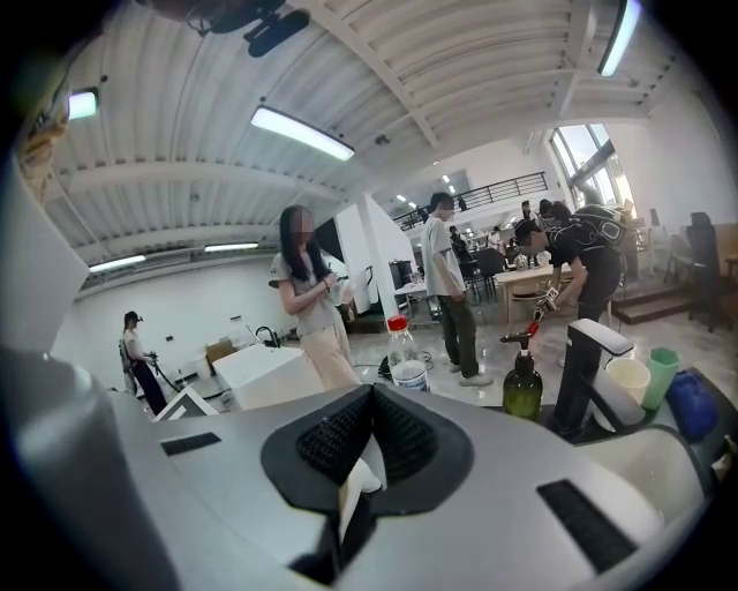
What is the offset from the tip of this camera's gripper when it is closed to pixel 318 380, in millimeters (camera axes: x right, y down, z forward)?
(-590, 854, 1652)

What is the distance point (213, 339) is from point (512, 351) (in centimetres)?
618.0

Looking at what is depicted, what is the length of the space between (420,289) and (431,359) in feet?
3.646

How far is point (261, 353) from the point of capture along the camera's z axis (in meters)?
1.859

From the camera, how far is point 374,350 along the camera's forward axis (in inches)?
113.79

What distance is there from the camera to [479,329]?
2.554m

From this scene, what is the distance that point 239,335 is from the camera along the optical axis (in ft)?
13.454

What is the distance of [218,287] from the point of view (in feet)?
12.396

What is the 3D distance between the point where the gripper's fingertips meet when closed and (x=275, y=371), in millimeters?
1637

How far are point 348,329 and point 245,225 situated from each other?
135.30 inches

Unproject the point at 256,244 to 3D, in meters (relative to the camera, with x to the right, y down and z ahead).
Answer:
(-2.854, -1.310, 3.692)

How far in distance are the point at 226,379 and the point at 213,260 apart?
13.293 ft

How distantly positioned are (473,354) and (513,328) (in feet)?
4.325

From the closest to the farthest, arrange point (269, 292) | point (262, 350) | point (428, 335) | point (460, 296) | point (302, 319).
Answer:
1. point (302, 319)
2. point (460, 296)
3. point (262, 350)
4. point (428, 335)
5. point (269, 292)

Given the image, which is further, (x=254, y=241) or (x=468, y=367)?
(x=254, y=241)

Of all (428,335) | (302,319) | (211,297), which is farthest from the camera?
(211,297)

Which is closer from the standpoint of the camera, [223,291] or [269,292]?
[223,291]

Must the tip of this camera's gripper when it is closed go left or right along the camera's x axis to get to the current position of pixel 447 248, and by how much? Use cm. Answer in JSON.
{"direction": "right", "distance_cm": 62.1}

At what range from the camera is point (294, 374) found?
5.001ft

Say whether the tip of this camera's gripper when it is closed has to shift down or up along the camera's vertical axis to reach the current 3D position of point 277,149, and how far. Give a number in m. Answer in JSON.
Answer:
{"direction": "up", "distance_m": 1.948}

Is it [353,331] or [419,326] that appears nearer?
[419,326]

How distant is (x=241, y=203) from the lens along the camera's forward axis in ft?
8.048

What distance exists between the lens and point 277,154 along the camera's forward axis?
5.699 feet

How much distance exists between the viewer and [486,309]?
2788 mm

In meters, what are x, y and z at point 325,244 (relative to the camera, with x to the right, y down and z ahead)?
(-1.362, -1.535, 4.771)

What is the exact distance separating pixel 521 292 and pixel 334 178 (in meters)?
3.797

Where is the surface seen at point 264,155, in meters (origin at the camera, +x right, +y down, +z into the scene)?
(-1.412, -1.852, 1.665)
